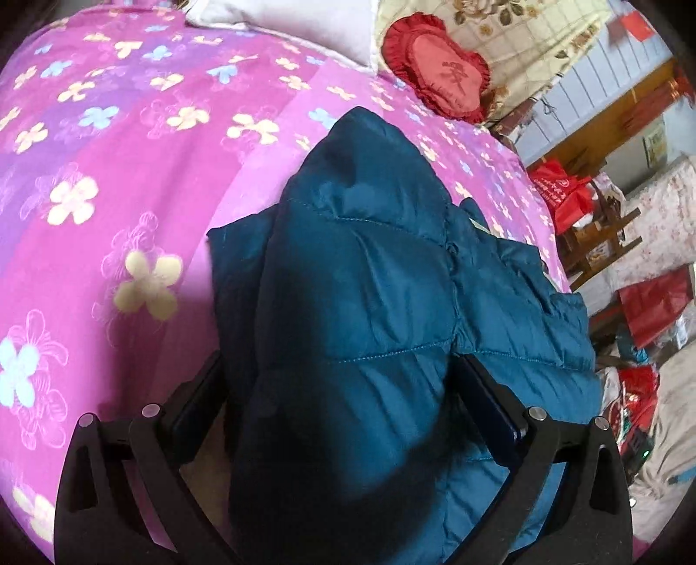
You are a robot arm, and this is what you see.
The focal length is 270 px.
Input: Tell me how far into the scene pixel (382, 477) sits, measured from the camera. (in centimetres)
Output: 6.7
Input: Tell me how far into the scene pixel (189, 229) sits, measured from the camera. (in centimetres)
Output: 12.6
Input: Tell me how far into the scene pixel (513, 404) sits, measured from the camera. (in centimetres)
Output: 7.0
